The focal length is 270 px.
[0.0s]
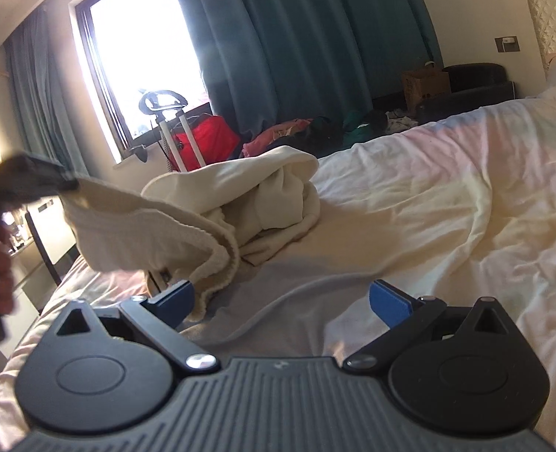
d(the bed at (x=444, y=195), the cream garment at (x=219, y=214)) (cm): 33.3
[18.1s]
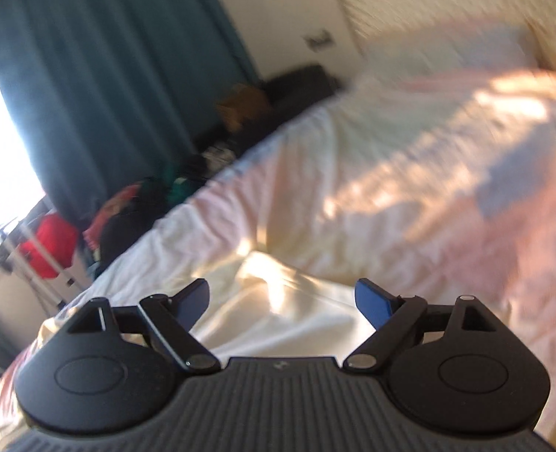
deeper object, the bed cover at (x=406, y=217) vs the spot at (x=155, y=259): spot at (x=155, y=259)
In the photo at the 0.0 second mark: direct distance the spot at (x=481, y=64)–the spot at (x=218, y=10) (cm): 153.1
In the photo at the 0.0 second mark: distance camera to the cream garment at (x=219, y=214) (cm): 37.5
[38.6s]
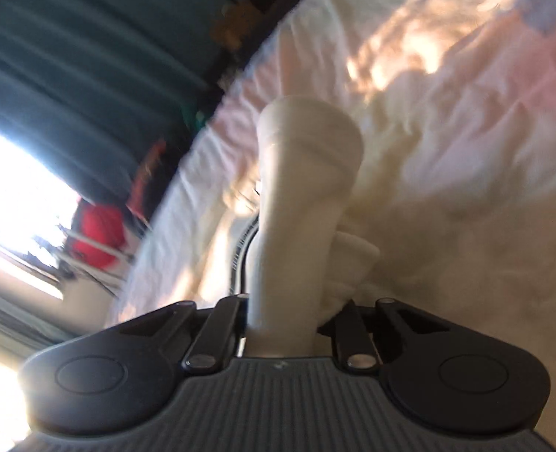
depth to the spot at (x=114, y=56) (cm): 110.8
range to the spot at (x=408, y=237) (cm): 17.1
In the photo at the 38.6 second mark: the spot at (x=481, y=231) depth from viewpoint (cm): 13.1
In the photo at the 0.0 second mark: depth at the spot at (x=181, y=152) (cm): 126.1
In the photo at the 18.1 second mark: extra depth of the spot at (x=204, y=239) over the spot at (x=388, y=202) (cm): 13.9
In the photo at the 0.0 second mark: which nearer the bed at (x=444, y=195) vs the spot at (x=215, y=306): spot at (x=215, y=306)
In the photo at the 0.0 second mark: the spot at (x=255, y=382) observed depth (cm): 5.1
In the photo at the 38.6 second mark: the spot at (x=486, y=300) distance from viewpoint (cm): 11.4
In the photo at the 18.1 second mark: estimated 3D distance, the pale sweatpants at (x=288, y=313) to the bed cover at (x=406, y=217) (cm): 18.9
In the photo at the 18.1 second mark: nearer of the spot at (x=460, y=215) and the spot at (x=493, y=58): spot at (x=460, y=215)
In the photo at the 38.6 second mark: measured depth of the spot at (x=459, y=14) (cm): 18.1
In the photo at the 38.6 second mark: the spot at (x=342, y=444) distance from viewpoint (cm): 3.5
